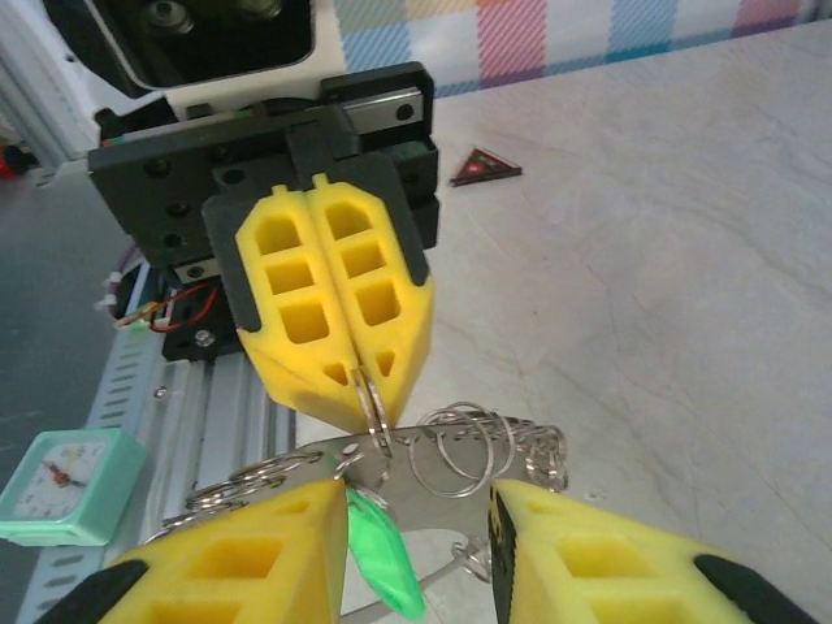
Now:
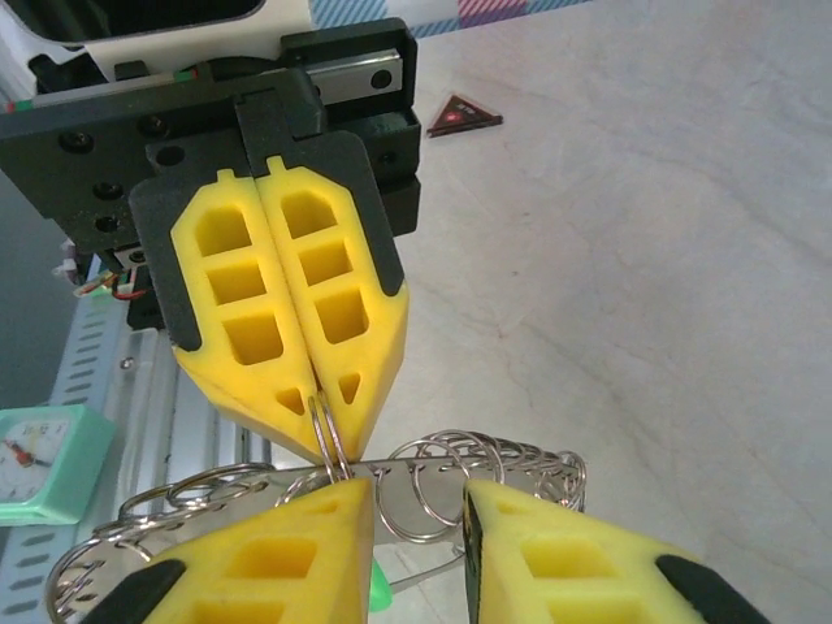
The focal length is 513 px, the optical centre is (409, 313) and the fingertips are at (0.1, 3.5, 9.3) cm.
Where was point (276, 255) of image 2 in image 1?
[321, 253]
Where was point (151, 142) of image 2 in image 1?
[217, 166]
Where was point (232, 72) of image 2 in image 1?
[281, 109]
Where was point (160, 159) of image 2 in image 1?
[226, 179]
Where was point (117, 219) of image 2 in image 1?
[182, 236]
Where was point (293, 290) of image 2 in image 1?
[336, 282]
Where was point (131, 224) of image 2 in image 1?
[202, 233]
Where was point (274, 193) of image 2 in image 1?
[320, 203]
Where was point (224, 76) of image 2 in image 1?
[276, 112]
